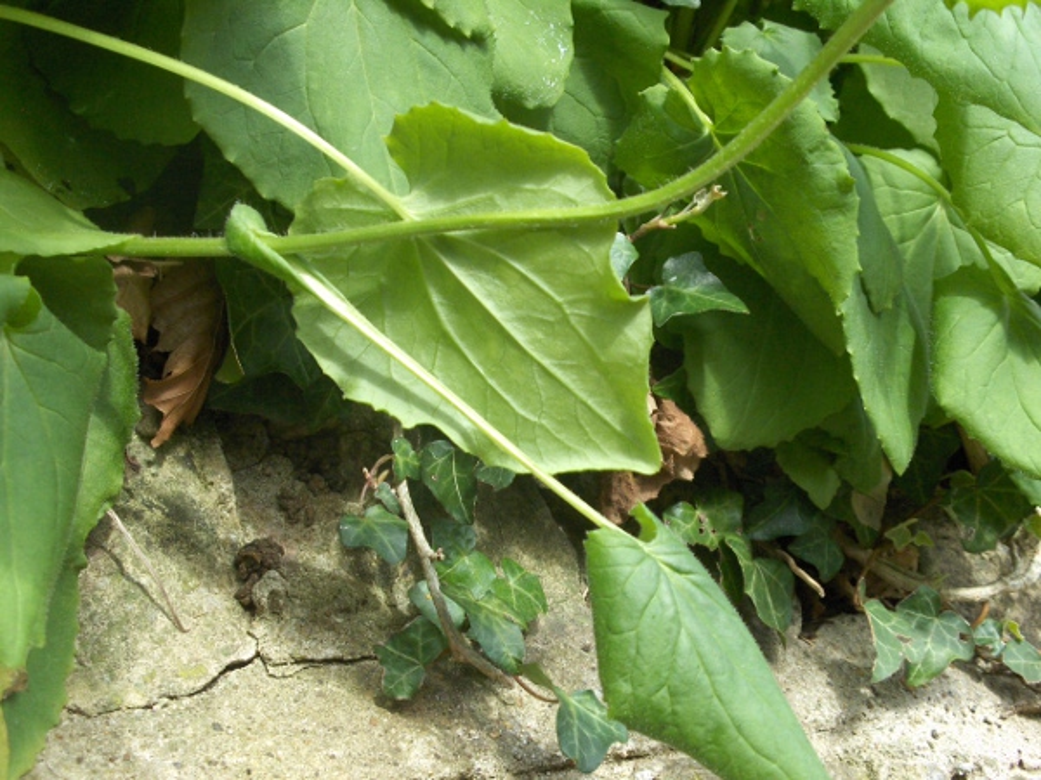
From this vantage point, how far off is the ivy stem at column 438, row 597, in centimetres?
=> 53.0cm
From this vantage point, how far off is the dead leaf fragment at column 186, row 344, in centimetres?
=> 55.3cm
From this vantage point, how far off is the large green leaf at column 488, row 300, in centimetres?
=> 48.3cm
